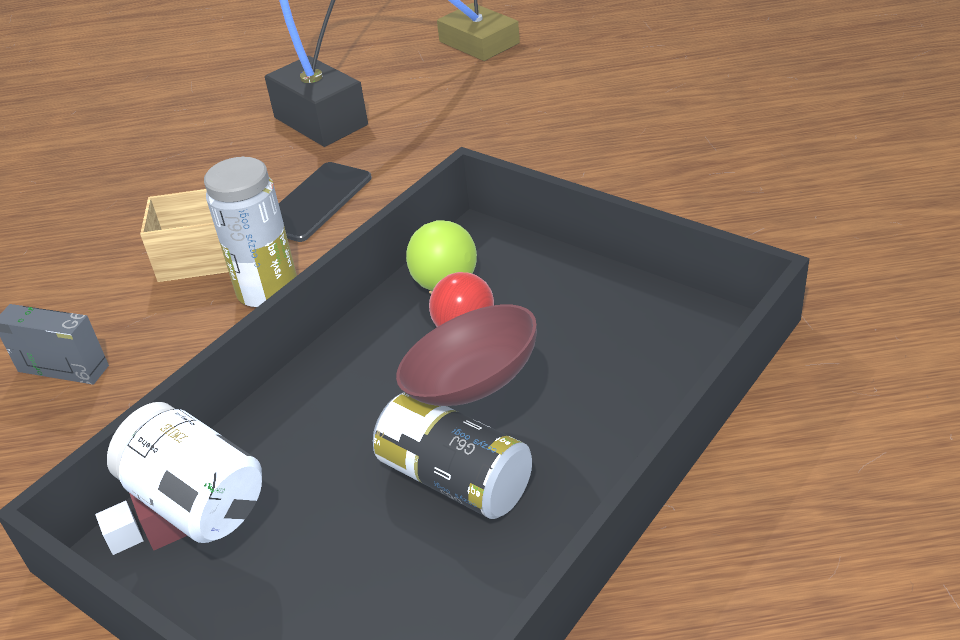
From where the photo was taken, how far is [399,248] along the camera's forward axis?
1123 mm

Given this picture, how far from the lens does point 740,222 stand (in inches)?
45.20

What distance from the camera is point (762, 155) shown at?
1.241 meters

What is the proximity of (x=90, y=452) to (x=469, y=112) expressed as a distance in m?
0.698

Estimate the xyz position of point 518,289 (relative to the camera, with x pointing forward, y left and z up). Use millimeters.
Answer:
(1091, -39, 31)

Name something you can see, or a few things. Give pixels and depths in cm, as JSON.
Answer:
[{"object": "bin", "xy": [181, 243], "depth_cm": 113.1}, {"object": "phone", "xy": [320, 198], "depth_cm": 124.0}]

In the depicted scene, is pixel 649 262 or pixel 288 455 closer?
pixel 288 455

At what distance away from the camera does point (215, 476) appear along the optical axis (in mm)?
792

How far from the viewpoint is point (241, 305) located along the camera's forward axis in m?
1.116

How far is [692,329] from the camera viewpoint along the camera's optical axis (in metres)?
1.022

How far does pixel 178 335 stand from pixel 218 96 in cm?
50.1

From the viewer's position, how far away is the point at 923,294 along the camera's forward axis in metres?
1.035

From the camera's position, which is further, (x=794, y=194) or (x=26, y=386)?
(x=794, y=194)

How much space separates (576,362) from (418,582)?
0.900 ft

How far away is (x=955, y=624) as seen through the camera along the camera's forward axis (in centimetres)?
76.6

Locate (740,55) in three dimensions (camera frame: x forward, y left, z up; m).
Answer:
(1.425, -0.347, 0.352)

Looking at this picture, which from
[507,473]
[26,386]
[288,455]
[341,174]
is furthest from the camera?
[341,174]

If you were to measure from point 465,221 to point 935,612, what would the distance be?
62.8 cm
